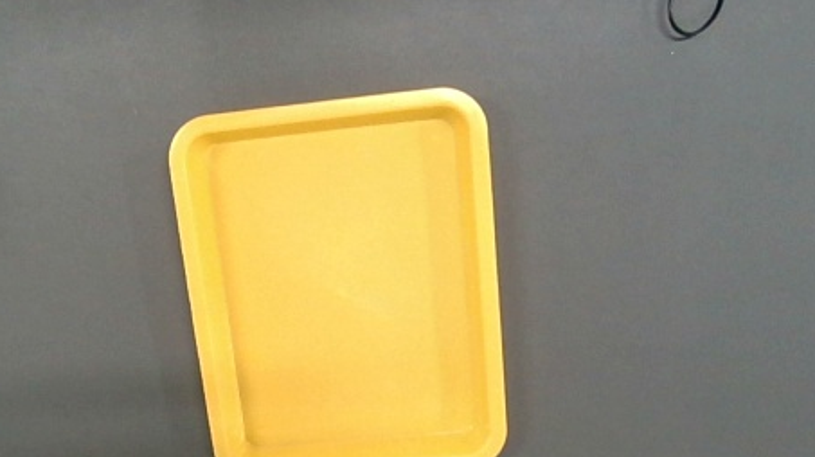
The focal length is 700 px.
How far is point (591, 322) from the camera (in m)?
0.613
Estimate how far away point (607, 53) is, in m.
0.566
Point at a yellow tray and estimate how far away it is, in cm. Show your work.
Location: (333, 107)
Endpoints: (191, 307), (497, 274)
Size in the image = sqrt((497 - 191)^2 + (307 - 274)^2) = 308 px
Actual size: about 26.5 cm
Depth = focal length * actual size / size in the image = 700 * 26.5 / 308 = 60.2 cm
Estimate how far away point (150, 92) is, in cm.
60.6
